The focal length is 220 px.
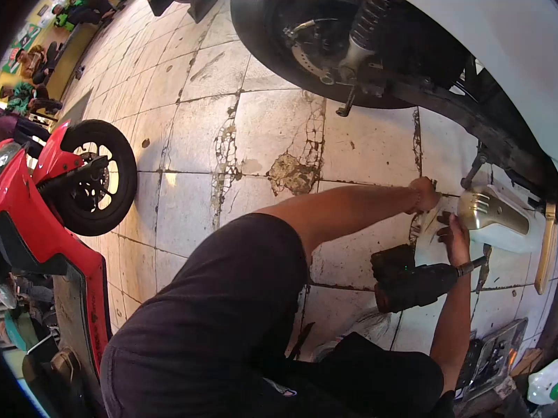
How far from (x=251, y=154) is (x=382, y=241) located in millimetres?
471

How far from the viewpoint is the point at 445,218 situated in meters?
0.424

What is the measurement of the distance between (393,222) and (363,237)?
0.316 ft

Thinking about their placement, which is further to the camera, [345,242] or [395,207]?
[345,242]

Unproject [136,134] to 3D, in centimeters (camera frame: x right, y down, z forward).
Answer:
(-69.3, -35.1, 82.4)

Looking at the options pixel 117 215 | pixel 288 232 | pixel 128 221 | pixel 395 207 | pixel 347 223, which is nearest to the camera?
pixel 288 232

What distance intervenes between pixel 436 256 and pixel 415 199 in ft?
0.955

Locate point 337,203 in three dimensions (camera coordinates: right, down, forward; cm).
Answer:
(7.4, -0.7, 26.5)

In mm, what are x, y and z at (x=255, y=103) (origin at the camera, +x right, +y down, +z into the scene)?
(-83, -354, 659)

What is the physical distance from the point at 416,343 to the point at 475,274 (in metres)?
0.300

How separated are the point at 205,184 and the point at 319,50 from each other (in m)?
0.538

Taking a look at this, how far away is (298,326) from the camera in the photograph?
0.612 metres

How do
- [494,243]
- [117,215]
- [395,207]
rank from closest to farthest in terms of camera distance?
[395,207], [494,243], [117,215]

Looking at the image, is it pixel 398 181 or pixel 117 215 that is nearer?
pixel 398 181

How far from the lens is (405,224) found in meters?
0.524

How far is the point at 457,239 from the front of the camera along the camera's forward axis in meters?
0.365

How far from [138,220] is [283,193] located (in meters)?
0.656

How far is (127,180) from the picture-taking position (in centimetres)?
73.1

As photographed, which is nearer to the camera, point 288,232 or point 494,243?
point 288,232

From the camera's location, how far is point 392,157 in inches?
21.42

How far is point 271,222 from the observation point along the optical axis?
0.225 metres

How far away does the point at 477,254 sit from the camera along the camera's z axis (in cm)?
46.5

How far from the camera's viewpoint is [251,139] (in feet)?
2.152
